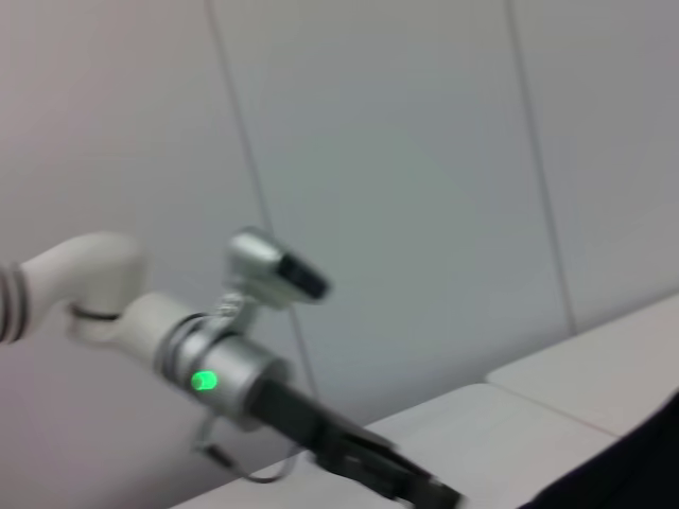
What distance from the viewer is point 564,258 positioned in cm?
97.5

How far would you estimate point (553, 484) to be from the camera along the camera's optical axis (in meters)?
0.583

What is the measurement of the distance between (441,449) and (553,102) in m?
0.521

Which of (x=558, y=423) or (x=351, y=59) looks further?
(x=351, y=59)

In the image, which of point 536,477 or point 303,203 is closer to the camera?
point 536,477

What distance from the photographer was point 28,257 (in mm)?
791

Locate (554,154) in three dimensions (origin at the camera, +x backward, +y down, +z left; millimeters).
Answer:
(-944, -149, -305)

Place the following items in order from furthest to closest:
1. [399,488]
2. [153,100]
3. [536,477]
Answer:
[153,100] > [536,477] > [399,488]

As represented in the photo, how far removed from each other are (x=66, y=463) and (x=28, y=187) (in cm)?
35.1

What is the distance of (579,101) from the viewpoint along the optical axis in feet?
3.087

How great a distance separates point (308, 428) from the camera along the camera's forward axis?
0.502 meters

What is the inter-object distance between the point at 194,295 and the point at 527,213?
0.491 meters

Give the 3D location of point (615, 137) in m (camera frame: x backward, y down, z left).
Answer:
(-0.964, -0.177, -0.402)

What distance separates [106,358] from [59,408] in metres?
0.083

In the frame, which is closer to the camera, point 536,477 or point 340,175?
point 536,477

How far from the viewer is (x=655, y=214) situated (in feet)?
3.291

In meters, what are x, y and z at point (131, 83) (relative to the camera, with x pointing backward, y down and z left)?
(-0.791, -0.212, 0.262)

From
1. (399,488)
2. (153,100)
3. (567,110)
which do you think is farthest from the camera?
(567,110)

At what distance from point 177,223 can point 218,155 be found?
0.334 ft

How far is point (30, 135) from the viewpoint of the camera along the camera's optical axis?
0.772 metres

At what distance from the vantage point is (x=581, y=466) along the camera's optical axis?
604mm

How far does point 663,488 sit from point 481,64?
0.589 m

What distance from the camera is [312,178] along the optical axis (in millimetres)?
864
